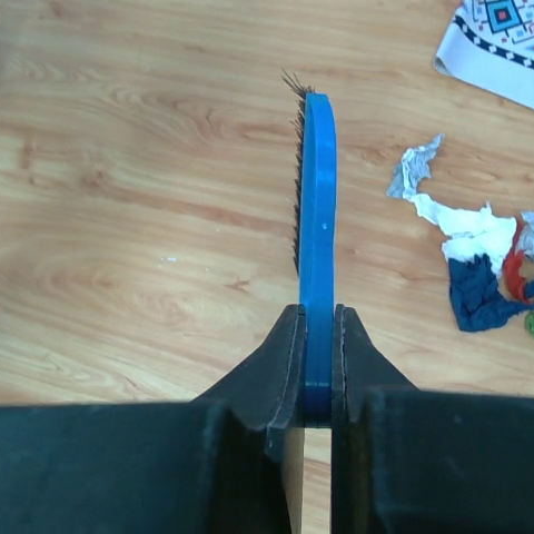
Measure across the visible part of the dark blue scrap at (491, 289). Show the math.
Real size ≈ 6.4 cm
Opposite edges: (486, 254), (498, 327)
Apparent size = √((498 - 486)² + (327 - 254)²) = 74 px
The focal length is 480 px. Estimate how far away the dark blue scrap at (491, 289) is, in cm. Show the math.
Depth = focal length × real size / apparent size = 480 × 6.4 / 74 = 41.5 cm
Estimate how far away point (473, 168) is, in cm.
45.9
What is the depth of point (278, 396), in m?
0.08
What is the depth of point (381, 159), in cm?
47.1
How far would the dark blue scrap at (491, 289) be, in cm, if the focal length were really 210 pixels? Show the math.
Depth = focal length × real size / apparent size = 210 × 6.4 / 74 = 18.2 cm
